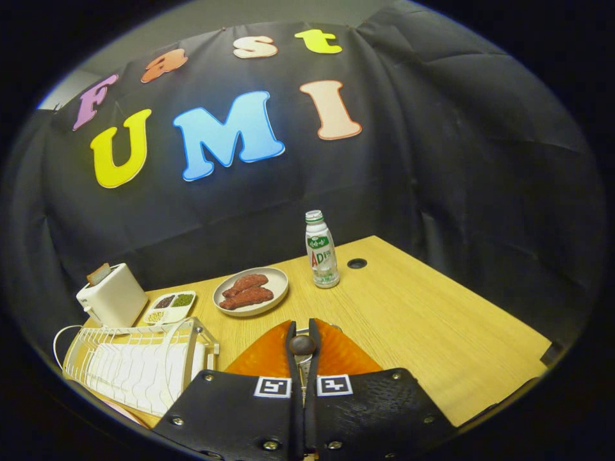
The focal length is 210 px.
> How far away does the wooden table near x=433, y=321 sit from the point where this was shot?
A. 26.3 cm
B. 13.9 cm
A
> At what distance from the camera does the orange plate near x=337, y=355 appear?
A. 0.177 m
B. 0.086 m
B
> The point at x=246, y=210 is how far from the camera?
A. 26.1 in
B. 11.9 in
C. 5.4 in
A
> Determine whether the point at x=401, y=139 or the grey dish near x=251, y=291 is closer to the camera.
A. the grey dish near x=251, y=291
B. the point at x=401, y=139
A
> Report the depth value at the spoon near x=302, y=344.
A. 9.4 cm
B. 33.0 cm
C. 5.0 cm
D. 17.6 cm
A
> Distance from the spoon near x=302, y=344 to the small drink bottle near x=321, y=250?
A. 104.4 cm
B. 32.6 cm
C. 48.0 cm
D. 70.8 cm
B
